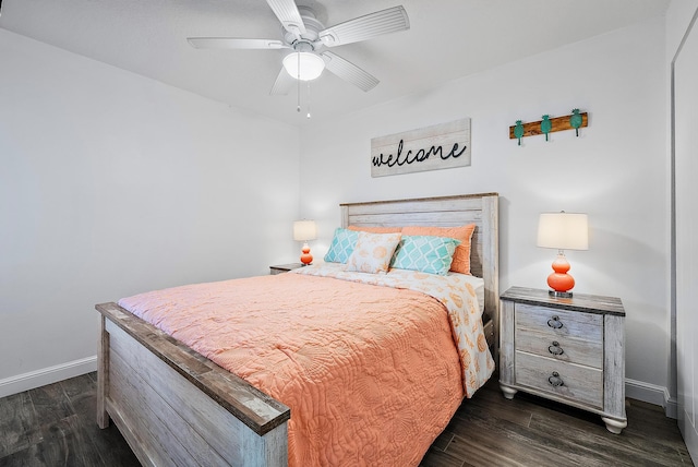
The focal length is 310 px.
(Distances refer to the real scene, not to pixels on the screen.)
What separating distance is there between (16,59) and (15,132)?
511 millimetres

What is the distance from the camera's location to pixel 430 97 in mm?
2984

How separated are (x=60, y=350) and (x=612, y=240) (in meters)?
4.08

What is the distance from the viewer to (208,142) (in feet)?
10.6

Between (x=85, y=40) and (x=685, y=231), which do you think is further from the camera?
(x=85, y=40)

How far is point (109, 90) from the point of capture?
2588 mm

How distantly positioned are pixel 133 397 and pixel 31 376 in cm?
150

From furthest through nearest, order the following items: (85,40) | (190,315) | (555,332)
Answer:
(85,40) > (555,332) > (190,315)

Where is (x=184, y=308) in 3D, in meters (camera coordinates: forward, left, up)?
(1.56, 0.81, -0.37)

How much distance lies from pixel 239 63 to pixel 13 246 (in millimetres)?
2090

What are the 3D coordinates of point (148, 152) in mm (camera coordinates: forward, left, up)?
(2820, 1797, 730)

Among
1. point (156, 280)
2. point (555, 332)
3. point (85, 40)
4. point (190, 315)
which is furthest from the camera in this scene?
point (156, 280)

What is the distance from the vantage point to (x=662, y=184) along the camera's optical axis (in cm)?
200

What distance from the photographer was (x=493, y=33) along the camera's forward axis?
2.14 metres

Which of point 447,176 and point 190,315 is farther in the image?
point 447,176

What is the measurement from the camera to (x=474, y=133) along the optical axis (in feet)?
8.99

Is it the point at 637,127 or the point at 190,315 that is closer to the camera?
the point at 190,315

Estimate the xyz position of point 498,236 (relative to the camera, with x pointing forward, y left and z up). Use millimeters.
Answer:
(2582, -1233, -22)

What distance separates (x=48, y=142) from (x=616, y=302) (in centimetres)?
403

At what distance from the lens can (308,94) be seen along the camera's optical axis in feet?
10.2

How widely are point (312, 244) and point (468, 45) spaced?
2678mm

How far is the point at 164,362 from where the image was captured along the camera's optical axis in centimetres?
116

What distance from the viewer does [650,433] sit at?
1.71m
